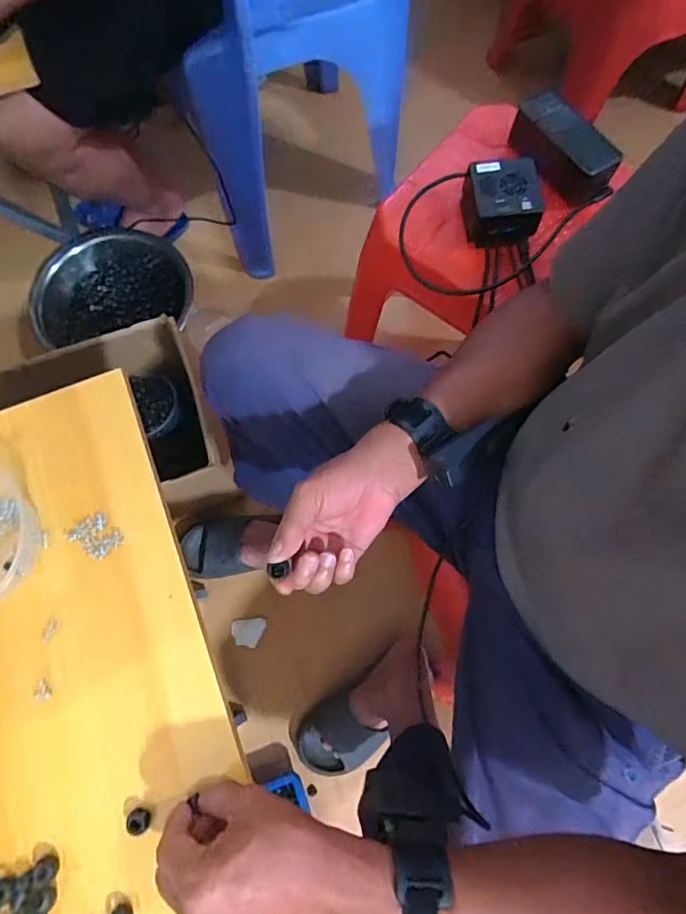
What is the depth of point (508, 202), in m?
0.516
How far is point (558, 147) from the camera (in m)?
0.526
